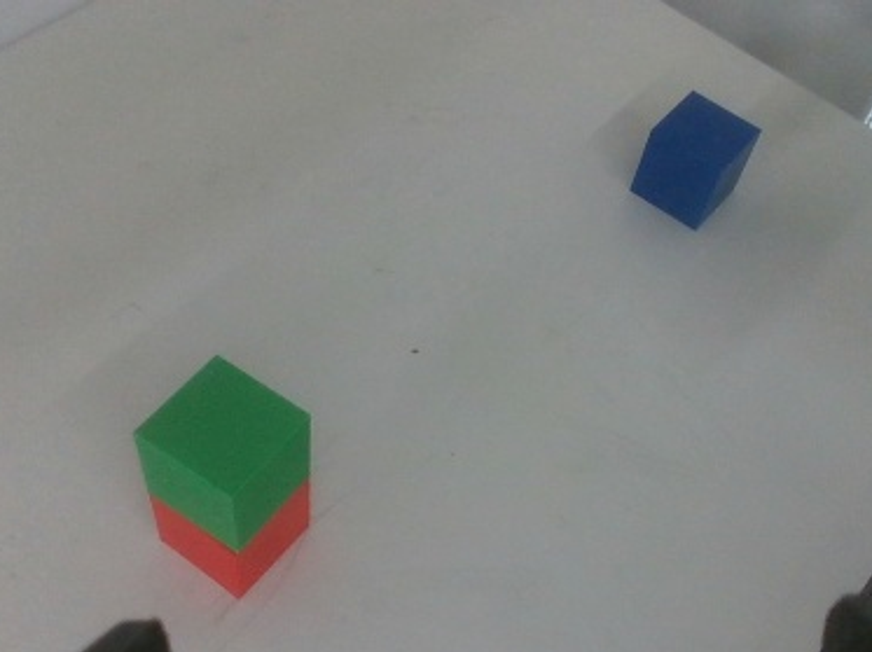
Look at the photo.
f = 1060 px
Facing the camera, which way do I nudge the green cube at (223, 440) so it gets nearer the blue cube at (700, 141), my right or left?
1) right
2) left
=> 2) left
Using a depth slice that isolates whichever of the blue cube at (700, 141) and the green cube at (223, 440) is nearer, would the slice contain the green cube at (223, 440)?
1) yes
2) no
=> 1) yes
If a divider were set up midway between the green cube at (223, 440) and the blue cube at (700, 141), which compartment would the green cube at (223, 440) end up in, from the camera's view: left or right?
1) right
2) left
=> 2) left
